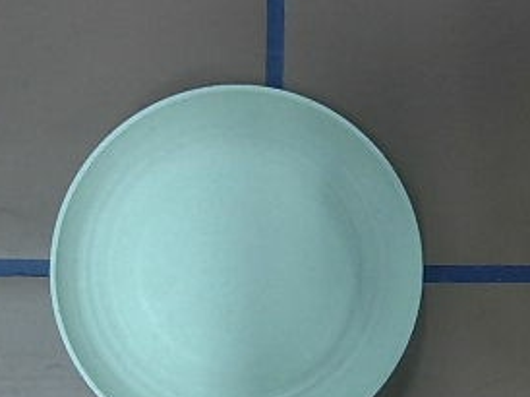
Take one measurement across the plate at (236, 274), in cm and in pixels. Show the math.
Physical size ~ 19.9 cm
Opposite edges: (51, 271), (420, 271)
Apparent size = 420 - 51 = 369 px
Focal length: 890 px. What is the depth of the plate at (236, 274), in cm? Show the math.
Depth = focal length * physical size / apparent size = 890 * 19.9 / 369 = 48.0 cm
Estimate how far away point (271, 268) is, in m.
0.504
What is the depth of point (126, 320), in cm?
50.1
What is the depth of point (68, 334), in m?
0.479
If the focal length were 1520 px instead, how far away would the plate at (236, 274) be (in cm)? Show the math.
Depth = focal length * physical size / apparent size = 1520 * 19.9 / 369 = 82.0 cm
